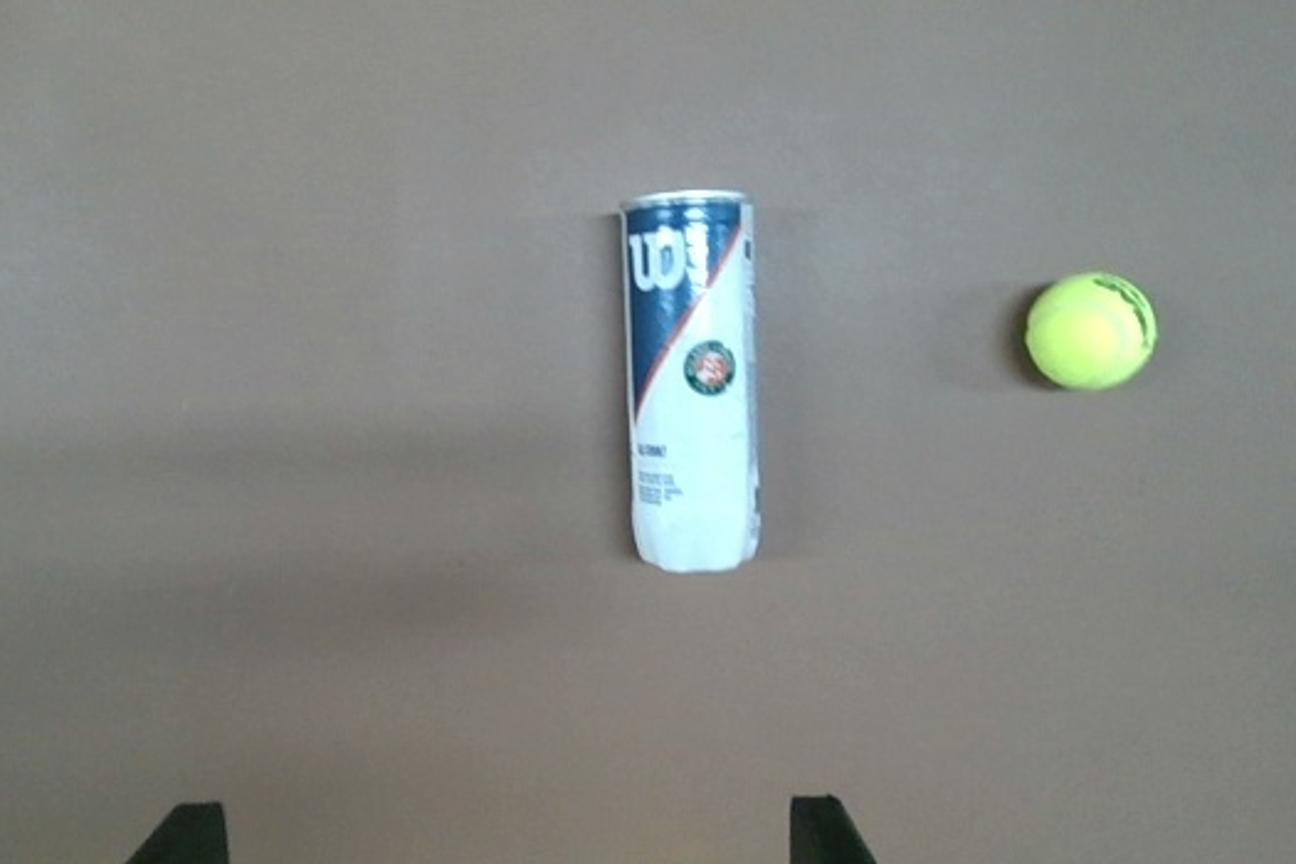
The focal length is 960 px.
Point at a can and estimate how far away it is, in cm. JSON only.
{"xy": [685, 238], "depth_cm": 50.4}
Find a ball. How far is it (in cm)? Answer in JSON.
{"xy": [1092, 324], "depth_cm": 53.0}
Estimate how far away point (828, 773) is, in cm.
62.8
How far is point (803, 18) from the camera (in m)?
0.555
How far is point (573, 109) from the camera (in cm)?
56.3
